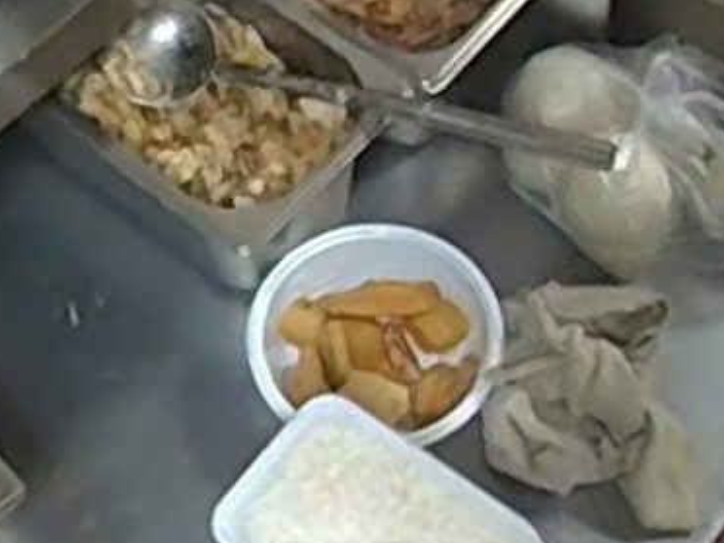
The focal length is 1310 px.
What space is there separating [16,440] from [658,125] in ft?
1.689

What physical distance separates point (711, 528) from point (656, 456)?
6.9cm

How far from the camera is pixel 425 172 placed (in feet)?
3.412

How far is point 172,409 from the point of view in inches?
37.27

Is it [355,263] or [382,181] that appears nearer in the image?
[355,263]

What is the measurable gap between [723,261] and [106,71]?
0.454 m

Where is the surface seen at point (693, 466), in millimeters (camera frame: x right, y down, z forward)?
(226, 133, 879)

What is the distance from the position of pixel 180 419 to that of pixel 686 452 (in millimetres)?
358

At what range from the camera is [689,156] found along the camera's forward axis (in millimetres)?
909

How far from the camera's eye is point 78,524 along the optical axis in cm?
91.8

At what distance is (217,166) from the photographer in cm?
91.1

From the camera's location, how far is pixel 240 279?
0.962 m

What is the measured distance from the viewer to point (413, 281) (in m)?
0.934

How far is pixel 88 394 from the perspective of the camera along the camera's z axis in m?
0.963

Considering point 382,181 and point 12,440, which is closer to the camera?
point 12,440

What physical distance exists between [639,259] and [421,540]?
0.293 m

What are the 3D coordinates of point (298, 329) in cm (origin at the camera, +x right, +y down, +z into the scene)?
(-4.6, 4.2, 94.7)

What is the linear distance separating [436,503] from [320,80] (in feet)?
1.035

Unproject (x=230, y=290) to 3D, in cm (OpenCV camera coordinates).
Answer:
(-9.6, 1.4, 96.5)

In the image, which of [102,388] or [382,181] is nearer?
[102,388]

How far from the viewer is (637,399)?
842 mm
